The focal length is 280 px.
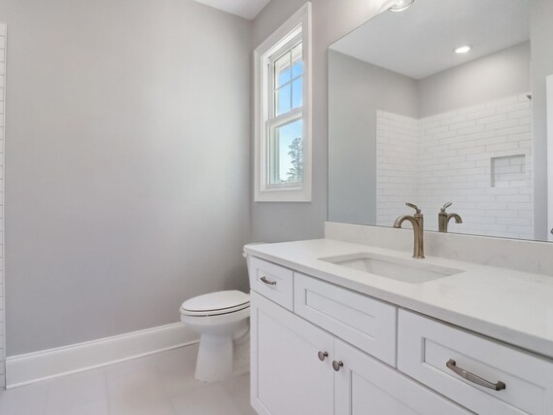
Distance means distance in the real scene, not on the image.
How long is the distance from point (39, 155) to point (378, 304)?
2040mm

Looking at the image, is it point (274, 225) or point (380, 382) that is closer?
point (380, 382)

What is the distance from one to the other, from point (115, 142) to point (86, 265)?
845 millimetres

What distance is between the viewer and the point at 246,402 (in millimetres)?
1544

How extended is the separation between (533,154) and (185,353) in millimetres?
2255

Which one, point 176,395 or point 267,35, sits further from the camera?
point 267,35

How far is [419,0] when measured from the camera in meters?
1.26

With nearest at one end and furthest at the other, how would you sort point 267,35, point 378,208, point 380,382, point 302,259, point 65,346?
1. point 380,382
2. point 302,259
3. point 378,208
4. point 65,346
5. point 267,35

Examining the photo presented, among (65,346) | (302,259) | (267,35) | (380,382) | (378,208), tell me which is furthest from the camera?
(267,35)

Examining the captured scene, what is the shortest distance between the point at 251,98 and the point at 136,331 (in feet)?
6.67

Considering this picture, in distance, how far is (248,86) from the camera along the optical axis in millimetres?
2453

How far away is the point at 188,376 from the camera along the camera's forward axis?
179 centimetres

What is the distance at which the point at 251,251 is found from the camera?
1.32 meters

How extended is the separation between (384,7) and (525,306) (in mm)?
1404

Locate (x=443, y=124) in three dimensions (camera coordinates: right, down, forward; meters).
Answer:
(0.69, -0.34, 1.19)

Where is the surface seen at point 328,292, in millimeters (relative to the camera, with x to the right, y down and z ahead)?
(162, 267, 898)

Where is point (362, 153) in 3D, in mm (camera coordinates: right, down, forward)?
(471, -297, 1559)

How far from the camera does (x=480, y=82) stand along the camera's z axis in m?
1.06

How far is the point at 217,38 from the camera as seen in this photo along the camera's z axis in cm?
229

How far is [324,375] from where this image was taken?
913 mm

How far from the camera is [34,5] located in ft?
5.50

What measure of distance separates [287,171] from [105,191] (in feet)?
4.19

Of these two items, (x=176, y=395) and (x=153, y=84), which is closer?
(x=176, y=395)
